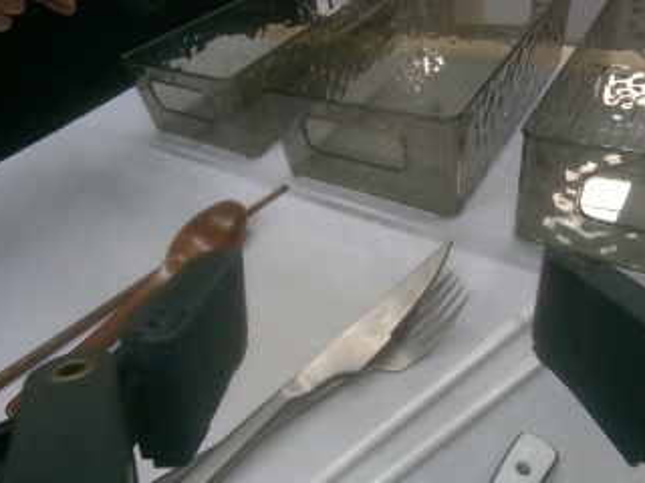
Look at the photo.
Q: what is distance between pixel [77, 184] and pixel [206, 121]
Report lengths in cm.
A: 14.2 cm.
Q: Can you tell how much farther the camera is from pixel [77, 184] than from pixel [37, 288], in cm?
A: 9.7 cm.
Q: Which sits further from the lens, pixel [271, 55] or pixel [398, 312]?
A: Pixel [271, 55].
Q: Range to pixel [371, 206], in cm?
A: 32.0 cm.
